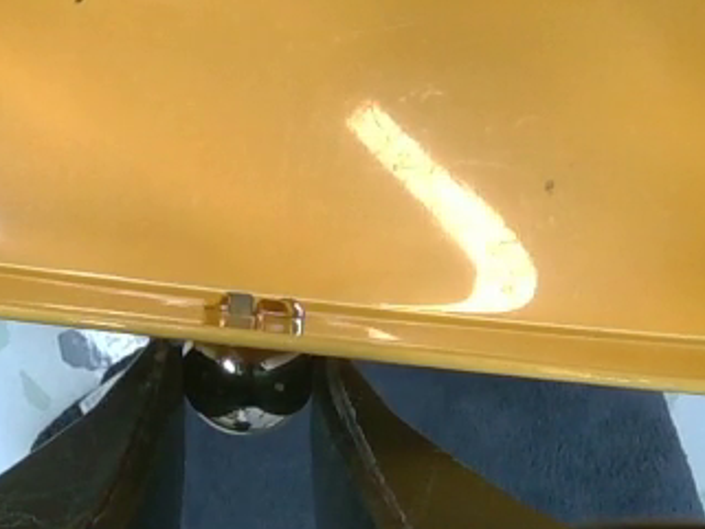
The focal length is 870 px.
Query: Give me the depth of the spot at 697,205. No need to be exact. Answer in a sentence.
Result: The estimated depth of the spot at 697,205 from the camera is 18 cm.
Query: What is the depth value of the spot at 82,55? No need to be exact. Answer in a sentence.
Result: The spot at 82,55 sits 18 cm from the camera.
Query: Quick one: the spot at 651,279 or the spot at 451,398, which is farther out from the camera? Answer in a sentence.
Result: Out of the spot at 451,398 and the spot at 651,279, the one further from the camera is the spot at 451,398.
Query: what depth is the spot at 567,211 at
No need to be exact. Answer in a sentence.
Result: The range from the camera to the spot at 567,211 is 18 cm.
